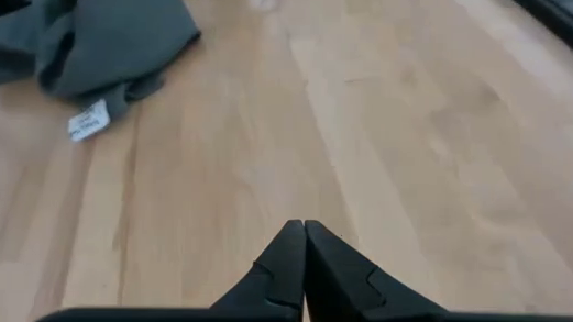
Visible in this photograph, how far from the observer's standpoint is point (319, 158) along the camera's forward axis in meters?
0.334

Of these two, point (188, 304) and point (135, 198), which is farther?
point (135, 198)

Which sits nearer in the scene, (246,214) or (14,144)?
(246,214)

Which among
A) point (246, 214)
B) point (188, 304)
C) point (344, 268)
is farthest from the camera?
point (246, 214)

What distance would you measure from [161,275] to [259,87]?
0.229m

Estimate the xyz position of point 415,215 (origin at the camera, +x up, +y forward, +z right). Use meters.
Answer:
(-0.044, 0.288, 0.103)

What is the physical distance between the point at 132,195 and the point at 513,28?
1.549ft

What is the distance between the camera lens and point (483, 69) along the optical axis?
1.306 feet

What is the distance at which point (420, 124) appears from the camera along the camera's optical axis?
352 millimetres

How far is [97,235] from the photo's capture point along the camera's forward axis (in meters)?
0.295

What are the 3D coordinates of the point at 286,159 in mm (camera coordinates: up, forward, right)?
(1, 335, -1)

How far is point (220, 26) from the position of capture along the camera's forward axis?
1.614 feet

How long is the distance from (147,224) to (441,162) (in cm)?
26.3

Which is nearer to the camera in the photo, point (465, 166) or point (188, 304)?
point (188, 304)

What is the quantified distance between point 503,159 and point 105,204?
357 mm

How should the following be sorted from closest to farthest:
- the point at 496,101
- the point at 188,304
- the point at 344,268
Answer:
the point at 344,268, the point at 188,304, the point at 496,101

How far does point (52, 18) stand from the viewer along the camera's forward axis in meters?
0.401

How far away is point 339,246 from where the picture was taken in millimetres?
85

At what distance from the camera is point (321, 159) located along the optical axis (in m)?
0.332

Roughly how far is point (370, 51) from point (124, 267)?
35.1cm

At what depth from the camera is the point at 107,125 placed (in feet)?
1.260

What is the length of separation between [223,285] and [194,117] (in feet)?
0.633

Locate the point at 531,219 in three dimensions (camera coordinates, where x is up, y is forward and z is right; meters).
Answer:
(-0.045, 0.280, 0.190)
